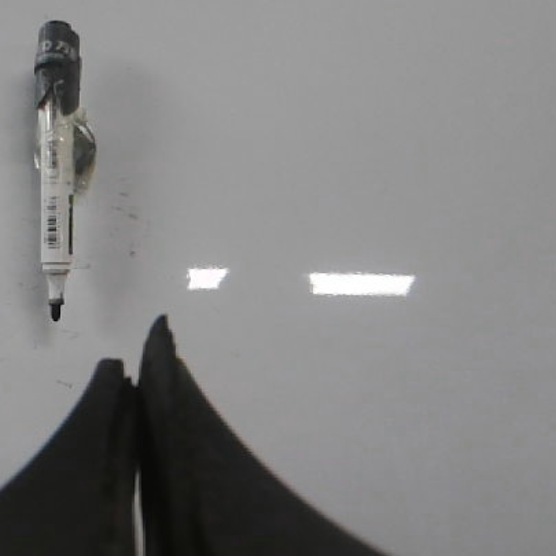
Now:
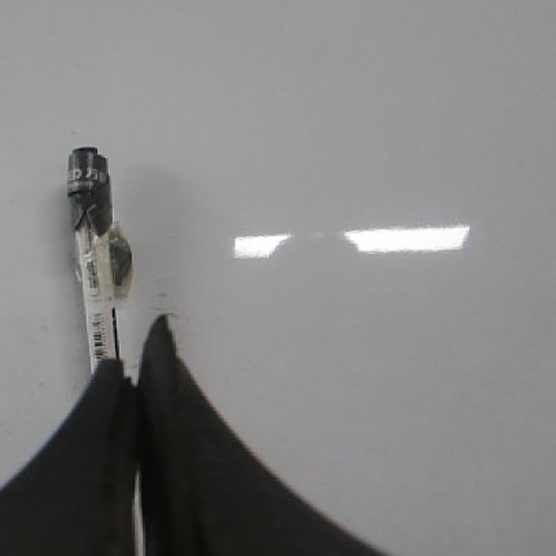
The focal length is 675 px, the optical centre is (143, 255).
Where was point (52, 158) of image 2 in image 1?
[18, 43]
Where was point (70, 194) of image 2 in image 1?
[37, 68]
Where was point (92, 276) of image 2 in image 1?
[52, 157]
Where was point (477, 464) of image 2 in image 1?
[432, 388]
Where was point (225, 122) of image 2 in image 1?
[205, 23]
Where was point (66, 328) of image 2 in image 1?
[17, 220]
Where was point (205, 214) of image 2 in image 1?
[175, 115]
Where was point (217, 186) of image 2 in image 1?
[191, 86]
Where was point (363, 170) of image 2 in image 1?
[339, 84]
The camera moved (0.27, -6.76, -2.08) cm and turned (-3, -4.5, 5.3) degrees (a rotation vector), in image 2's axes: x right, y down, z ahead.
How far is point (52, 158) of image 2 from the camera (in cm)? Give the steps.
Same point in image 1: (18, 43)
Lens distortion: small
Corrected for the turn = (18, 43) rotated by (3, 4.5, -5.3) degrees = (50, 17)
Disparity in y = 17 − 158 = -141 px
Pixels from centre = 17 − 255 = -238 px
Depth = (focal length × move down − pixels from centre × move ahead) ÷ disparity = (675 × (-6.76) − (-238) × (-2.08)) ÷ (-141) = (-4563 − 495.04) ÷ (-141) = -5058.04 ÷ (-141) = 35.9 cm
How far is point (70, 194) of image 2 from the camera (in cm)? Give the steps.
Same point in image 1: (37, 68)
Lens distortion: small
Corrected for the turn = (37, 68) rotated by (3, 4.5, -5.3) degrees = (71, 40)
Disparity in y = 40 − 194 = -154 px
Pixels from centre = 40 − 255 = -215 px
Depth = (focal length × move down − pixels from centre × move ahead) ÷ disparity = (675 × (-6.76) − (-215) × (-2.08)) ÷ (-154) = (-4563 − 447.2) ÷ (-154) = -5010.2 ÷ (-154) = 32.5 cm
